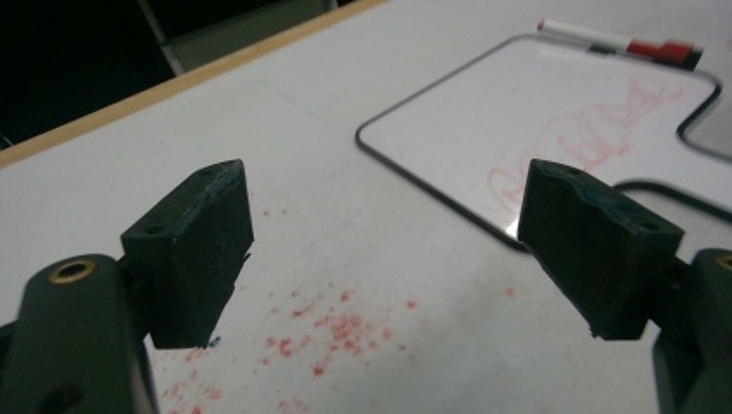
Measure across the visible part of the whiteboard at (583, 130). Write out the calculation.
Actual size ≈ 19.9 cm
Edges: (383, 161), (701, 113)
Size in pixels = √((701 − 383)² + (161 − 113)²) = 322 px
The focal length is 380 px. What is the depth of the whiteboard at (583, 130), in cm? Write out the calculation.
Distance = focal length × actual size / size in pixels = 380 × 19.9 / 322 = 23.5 cm
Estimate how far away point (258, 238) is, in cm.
22.0
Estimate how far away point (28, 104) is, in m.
1.361
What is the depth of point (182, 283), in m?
0.073
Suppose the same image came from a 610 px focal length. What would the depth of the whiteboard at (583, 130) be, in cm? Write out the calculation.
Distance = focal length × actual size / size in pixels = 610 × 19.9 / 322 = 37.7 cm
